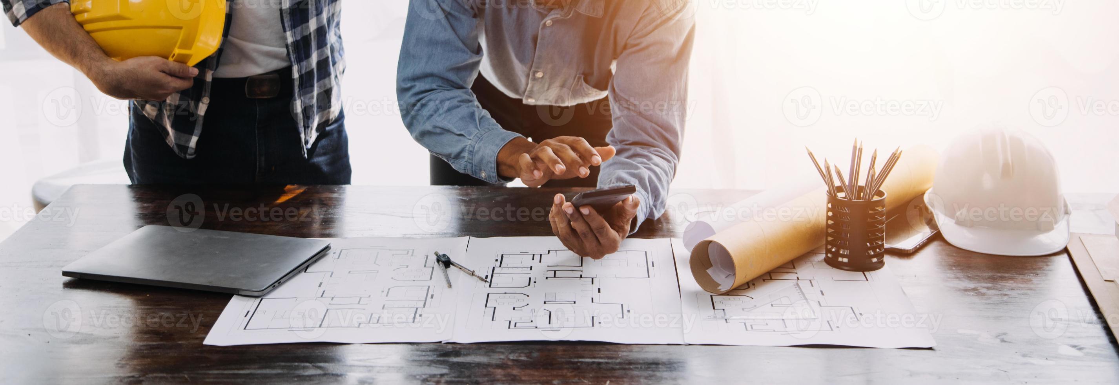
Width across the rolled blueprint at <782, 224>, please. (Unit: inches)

Measured across, the rolled blueprint at <782, 224> comes to 4.0 inches.

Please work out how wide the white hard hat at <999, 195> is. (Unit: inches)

To fit around the white hard hat at <999, 195>, the fingers should spread 8.8 inches.

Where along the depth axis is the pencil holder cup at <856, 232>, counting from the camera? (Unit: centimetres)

From where the picture was taken, the pencil holder cup at <856, 232> is about 125.1 centimetres away.

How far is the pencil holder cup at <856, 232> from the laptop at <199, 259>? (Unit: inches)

The vector from the pencil holder cup at <856, 232> to the laptop at <199, 259> has a length of 37.3 inches.

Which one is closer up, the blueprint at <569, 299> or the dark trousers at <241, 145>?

Between the blueprint at <569, 299> and the dark trousers at <241, 145>, the one that comes first in depth is the blueprint.

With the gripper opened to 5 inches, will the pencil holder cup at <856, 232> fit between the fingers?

yes

